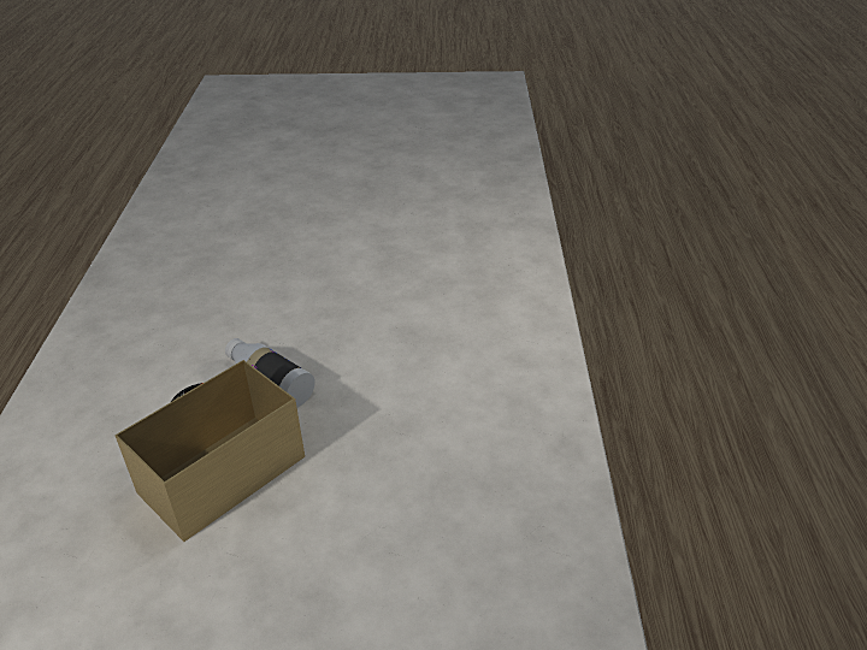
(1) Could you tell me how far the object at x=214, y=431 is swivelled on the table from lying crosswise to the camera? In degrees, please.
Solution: 46
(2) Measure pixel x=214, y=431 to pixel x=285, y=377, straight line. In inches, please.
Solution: 4.5
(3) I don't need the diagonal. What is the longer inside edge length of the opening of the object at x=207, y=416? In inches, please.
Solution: 6.9
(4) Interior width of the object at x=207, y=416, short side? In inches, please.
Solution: 4.0
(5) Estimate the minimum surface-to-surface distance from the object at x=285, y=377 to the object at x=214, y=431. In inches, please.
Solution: 1.2
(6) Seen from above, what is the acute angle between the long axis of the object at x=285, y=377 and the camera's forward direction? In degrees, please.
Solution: 49
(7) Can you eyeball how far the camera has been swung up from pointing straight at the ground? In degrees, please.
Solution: 51
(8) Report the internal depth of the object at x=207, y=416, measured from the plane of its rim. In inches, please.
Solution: 3.9
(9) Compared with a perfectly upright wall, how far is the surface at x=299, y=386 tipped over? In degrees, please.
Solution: 0
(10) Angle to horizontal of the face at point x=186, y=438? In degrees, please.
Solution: 90
